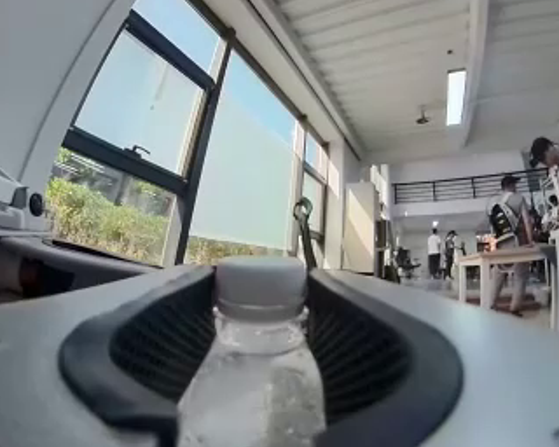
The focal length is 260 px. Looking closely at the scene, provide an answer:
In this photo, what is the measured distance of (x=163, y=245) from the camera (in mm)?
1661

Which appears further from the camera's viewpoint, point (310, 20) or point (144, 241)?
point (310, 20)

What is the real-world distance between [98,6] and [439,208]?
7104 millimetres

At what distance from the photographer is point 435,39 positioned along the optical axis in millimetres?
2081

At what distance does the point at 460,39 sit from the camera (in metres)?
2.009

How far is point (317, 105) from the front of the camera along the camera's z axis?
311.6 cm

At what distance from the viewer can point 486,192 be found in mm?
5540

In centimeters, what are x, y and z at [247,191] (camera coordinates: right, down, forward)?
(-29.3, -28.6, 238.4)

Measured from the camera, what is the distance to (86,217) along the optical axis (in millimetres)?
1211

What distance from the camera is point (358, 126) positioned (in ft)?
13.516

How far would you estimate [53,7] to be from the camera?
1.949 ft

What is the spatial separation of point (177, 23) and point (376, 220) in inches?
138.17

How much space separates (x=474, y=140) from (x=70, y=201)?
5587 mm

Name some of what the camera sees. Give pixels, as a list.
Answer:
- bottle (250, 407)

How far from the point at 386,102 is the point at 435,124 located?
114.9 centimetres

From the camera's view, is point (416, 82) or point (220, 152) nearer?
point (220, 152)

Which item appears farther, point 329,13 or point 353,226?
point 353,226

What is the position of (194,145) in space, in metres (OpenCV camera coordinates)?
(-0.600, -0.526, 1.732)
